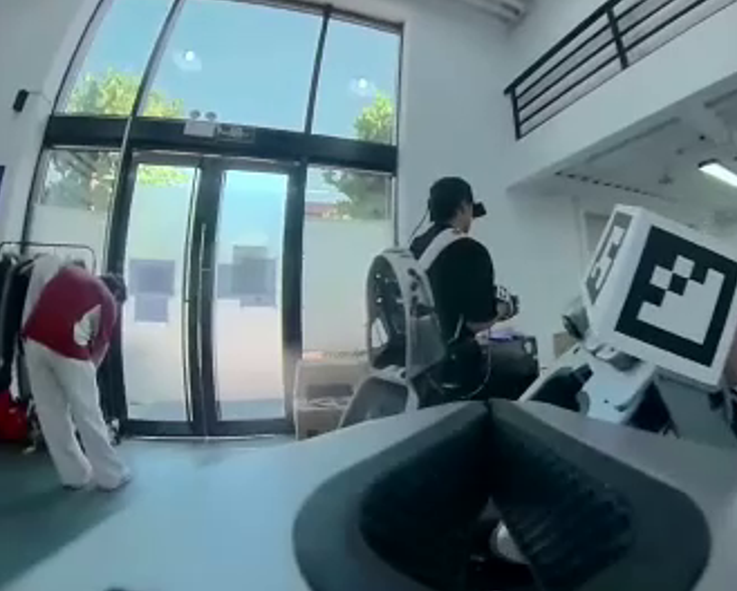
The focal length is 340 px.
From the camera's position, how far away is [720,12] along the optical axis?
95.1 centimetres

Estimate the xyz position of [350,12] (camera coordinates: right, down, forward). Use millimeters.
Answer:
(-490, -3511, 3542)

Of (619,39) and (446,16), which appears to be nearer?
(619,39)

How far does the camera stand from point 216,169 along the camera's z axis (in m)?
3.376

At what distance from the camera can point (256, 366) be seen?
3.439 metres

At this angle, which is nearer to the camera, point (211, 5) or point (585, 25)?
point (585, 25)

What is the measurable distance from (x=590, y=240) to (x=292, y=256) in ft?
12.357

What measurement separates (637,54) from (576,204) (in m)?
2.266

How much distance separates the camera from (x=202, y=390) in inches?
131.98

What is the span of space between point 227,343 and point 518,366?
8.774 ft

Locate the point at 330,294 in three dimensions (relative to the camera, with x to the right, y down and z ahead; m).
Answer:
(-0.383, -0.009, 3.553)

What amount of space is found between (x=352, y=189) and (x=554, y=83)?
8.330 feet

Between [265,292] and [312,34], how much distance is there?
3.046 metres

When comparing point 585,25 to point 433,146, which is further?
point 433,146

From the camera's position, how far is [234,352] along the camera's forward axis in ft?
11.187

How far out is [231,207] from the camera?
3.404m

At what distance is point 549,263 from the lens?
3.744m

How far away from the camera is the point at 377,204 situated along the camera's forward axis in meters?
3.639

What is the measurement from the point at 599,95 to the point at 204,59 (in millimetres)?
4216

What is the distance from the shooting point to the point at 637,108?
1.845 m

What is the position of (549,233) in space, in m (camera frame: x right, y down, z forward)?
(2.237, -0.748, 3.747)
